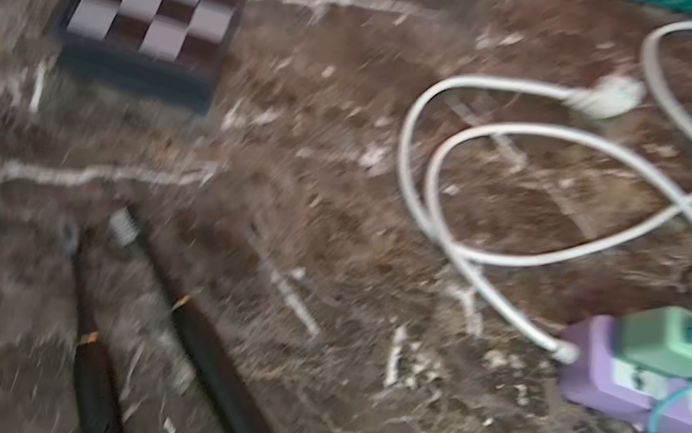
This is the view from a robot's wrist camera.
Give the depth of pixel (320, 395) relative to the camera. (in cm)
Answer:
32.3 cm
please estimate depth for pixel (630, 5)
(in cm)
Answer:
57.4 cm
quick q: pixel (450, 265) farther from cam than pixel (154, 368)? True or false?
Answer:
True
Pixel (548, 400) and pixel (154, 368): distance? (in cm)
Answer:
26.0 cm
